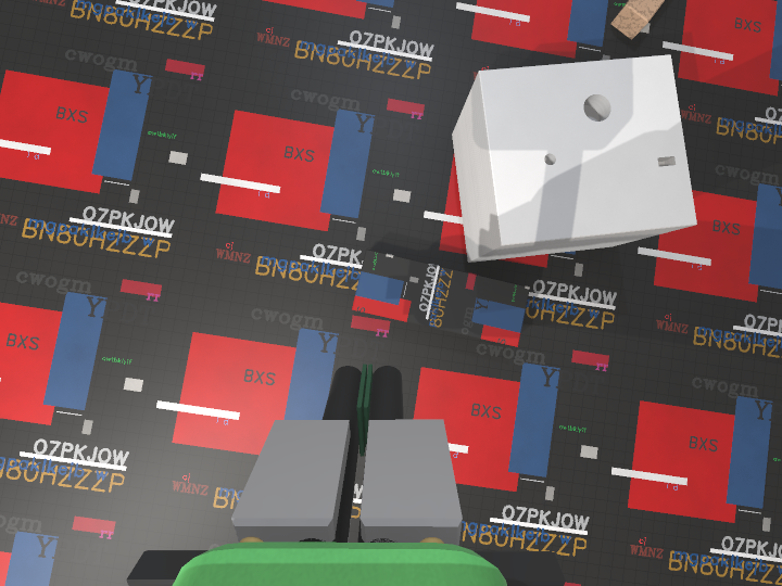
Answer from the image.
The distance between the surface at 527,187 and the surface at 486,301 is 80 mm.
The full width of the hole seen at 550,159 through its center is 7 mm.
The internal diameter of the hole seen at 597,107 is 16 mm.
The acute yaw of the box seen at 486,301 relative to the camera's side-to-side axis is 13 deg.
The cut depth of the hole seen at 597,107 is 10 mm.
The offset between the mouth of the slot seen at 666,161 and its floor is 6 mm.
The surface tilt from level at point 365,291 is 0 deg.
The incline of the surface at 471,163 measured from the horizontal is 90 deg.
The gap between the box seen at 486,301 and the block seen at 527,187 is 10 mm.
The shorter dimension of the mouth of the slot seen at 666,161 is 5 mm.
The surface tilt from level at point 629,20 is 90 deg.
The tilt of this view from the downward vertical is 3 deg.
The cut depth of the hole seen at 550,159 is 5 mm.
